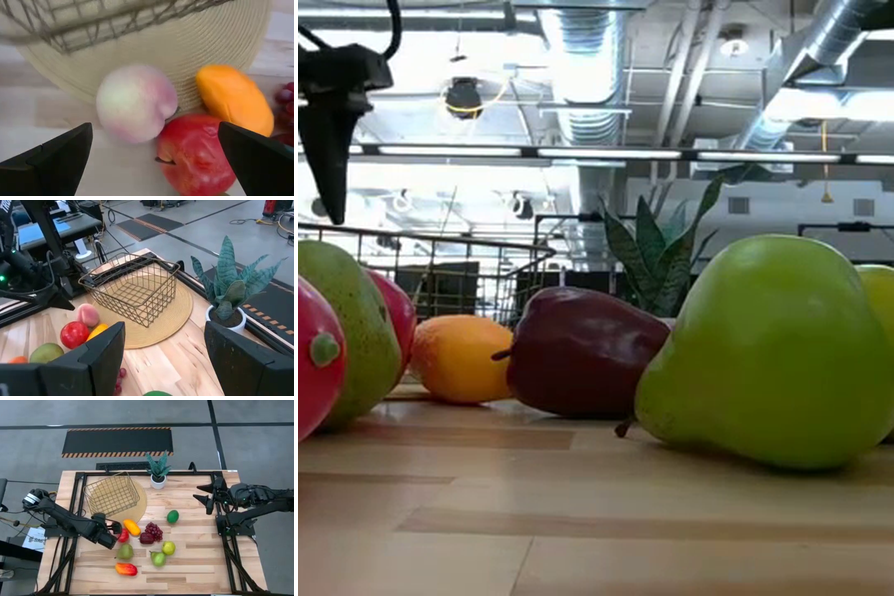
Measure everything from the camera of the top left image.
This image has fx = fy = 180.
Moving straight along its axis, the tool tip reaches the level of the basket at pixel [100, 19] after 0.127 m.
Looking through the wrist camera, the vertical separation between the gripper's forward line and the basket at pixel [100, 19] is 0.074 m up.
The gripper's remaining advance to be level with the orange mango at pixel [235, 98] is 0.074 m.
The off-center distance of the orange mango at pixel [235, 98] from the gripper centerline is 0.088 m right.
Measured against the claw, the basket at pixel [100, 19] lies left.
